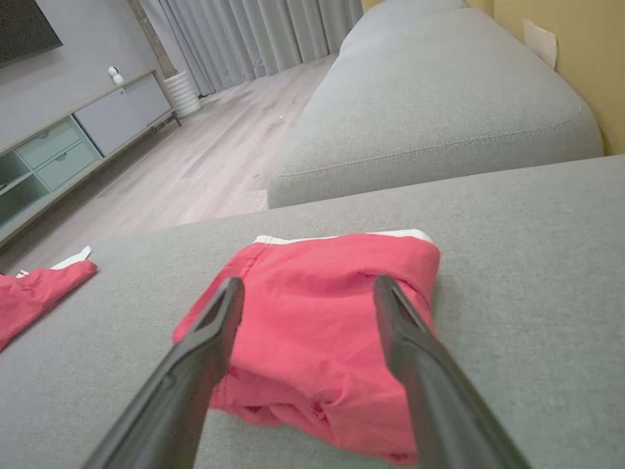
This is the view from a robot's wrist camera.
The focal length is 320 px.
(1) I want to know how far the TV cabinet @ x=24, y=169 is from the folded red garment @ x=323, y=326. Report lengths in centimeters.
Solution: 238.2 cm.
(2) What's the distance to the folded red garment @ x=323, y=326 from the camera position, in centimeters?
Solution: 18.8 cm.
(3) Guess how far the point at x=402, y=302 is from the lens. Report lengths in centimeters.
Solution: 9.5 cm.
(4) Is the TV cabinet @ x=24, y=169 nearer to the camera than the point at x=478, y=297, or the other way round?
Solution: The point at x=478, y=297.
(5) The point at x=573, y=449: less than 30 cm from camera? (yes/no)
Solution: Yes.
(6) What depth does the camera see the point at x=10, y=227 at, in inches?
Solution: 66.7 in.
